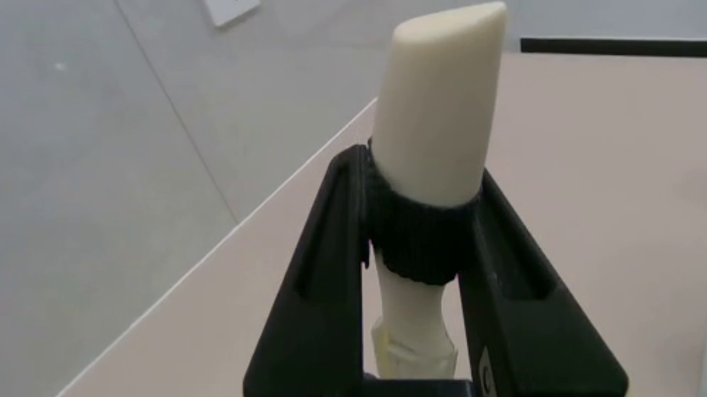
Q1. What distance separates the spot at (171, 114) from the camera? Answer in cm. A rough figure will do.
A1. ~58 cm

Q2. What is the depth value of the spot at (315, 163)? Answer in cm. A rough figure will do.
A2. ~79 cm

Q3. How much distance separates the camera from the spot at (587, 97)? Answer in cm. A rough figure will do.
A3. ~76 cm

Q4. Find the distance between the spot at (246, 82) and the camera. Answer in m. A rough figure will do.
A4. ~0.66 m

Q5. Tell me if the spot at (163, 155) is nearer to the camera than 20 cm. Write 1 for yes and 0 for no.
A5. 0

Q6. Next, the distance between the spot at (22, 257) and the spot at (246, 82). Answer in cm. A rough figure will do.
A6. ~34 cm

